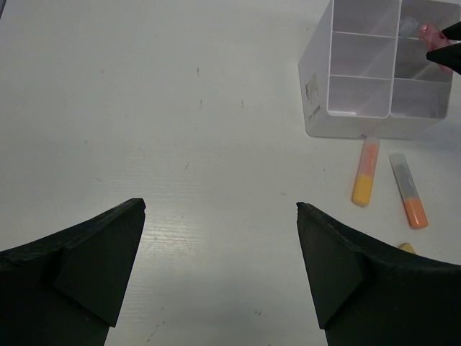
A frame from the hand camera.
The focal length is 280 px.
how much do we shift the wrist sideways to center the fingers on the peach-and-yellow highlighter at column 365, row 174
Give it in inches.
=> It's 8.1 in right.
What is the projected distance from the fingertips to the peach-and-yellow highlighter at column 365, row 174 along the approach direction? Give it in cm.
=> 18.6 cm or so.
